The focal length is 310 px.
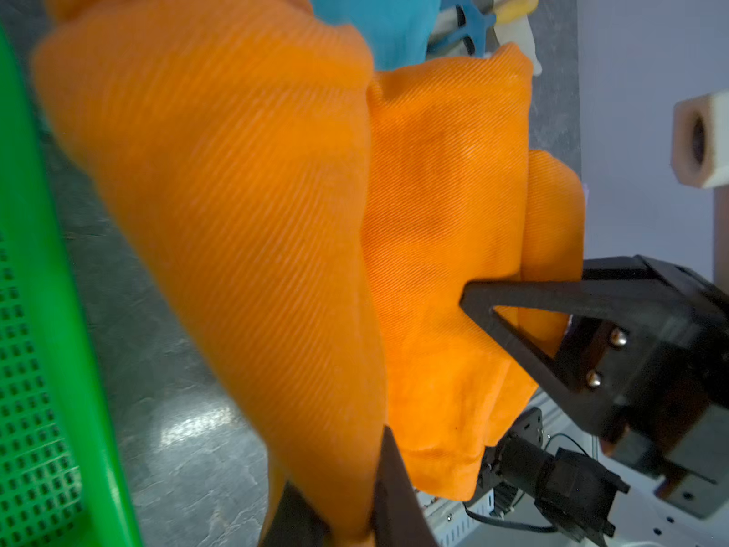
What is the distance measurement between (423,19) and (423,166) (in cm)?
24.0

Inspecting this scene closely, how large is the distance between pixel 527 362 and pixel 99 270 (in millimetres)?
286

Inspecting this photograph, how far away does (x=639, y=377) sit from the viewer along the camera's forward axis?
0.460 ft

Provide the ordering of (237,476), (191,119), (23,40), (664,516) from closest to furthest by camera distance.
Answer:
(191,119) < (23,40) < (237,476) < (664,516)

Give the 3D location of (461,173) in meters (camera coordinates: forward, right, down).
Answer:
(0.149, 0.045, -0.044)

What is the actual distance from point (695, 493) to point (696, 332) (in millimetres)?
59

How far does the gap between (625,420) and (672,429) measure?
0.046 ft

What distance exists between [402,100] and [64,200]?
0.237 m

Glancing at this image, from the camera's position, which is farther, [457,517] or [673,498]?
[457,517]

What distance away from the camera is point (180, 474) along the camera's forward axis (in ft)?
0.823

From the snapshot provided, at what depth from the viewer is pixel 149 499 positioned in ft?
0.786

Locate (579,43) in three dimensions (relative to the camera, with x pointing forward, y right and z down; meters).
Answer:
(0.588, 0.387, -0.391)

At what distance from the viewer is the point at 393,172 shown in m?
0.153

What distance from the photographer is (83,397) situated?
0.186 metres

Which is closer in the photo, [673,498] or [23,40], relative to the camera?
[673,498]

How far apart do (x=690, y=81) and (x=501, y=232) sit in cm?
58.7

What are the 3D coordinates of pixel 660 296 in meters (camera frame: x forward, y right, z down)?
(0.136, 0.120, 0.008)

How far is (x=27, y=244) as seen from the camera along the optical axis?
17.2 cm

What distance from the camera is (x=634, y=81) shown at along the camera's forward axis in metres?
0.545

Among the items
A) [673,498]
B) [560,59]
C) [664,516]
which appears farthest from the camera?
[560,59]

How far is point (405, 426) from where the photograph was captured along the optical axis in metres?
0.207

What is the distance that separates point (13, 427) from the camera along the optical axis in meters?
0.190

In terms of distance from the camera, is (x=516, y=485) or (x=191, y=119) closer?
(x=191, y=119)
